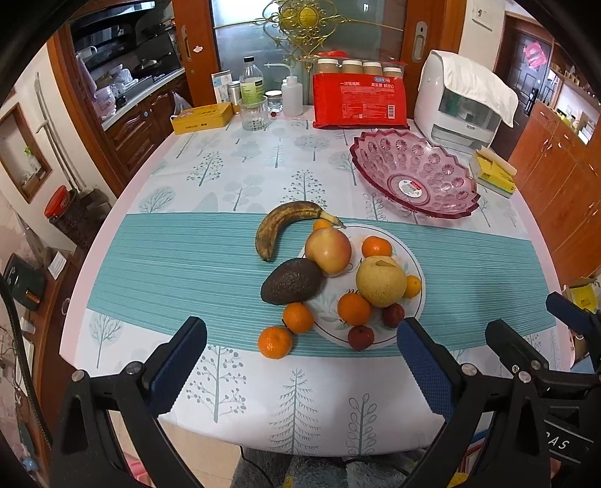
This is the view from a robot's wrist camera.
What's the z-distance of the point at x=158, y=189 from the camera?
The point at x=158, y=189 sits about 44.9 cm away.
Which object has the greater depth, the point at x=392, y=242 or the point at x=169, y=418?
The point at x=392, y=242.
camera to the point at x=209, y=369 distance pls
Close to 26.1 cm.
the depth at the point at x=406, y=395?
About 23.7 cm.
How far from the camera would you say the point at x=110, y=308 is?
29.8 cm from the camera.
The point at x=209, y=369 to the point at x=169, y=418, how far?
Approximately 10.3 cm.
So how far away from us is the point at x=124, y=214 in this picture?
41.4 cm from the camera.
